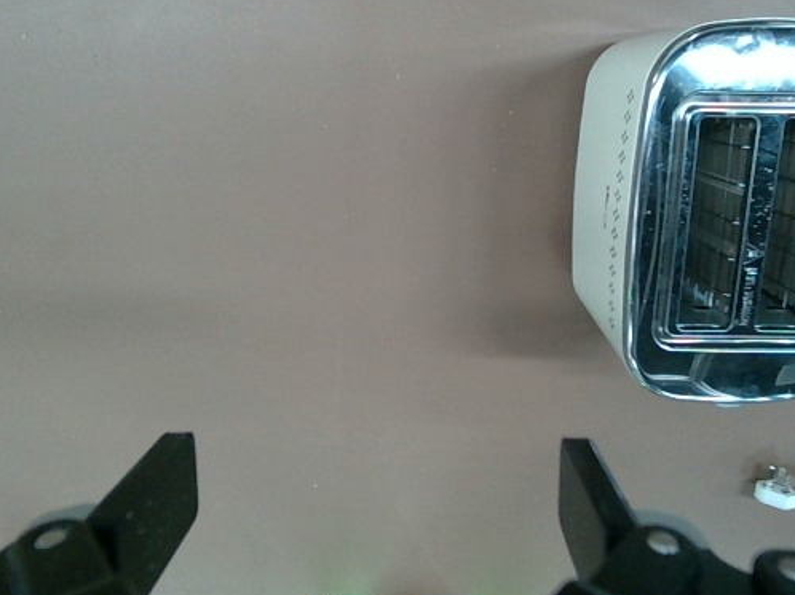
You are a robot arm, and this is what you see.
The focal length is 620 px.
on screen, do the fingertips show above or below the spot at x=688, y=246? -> In the photo, the fingertips are below the spot at x=688, y=246.
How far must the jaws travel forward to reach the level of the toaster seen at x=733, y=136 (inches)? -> Close to 9.5 in.
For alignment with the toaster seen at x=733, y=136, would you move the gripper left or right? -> Looks like right.
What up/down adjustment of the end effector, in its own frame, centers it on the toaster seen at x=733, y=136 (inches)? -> The toaster seen at x=733, y=136 is 3.5 in up.
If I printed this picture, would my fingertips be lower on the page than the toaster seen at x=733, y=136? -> Yes.
